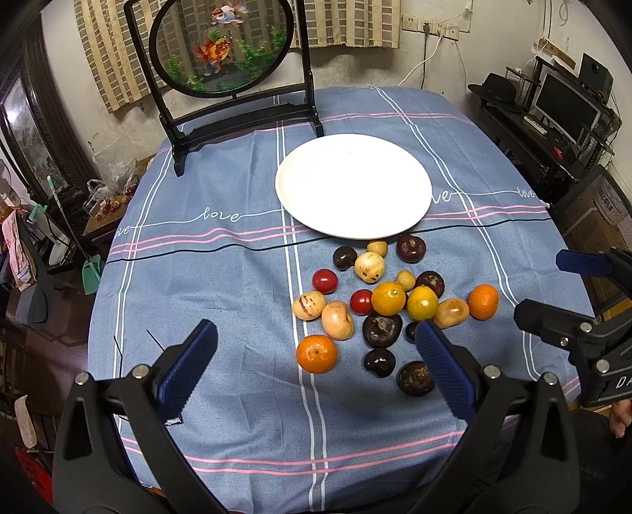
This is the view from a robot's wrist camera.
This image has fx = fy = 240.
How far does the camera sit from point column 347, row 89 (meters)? Somewhere near 0.615 meters.
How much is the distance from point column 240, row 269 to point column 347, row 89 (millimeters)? 623 millimeters or so.
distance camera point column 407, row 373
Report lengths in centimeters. It's roughly 22.6 centimeters from the lens.
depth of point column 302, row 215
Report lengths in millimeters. 352 millimeters or so.
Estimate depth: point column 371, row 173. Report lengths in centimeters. It's about 41.8 centimeters away.
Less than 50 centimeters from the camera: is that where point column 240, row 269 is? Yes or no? yes
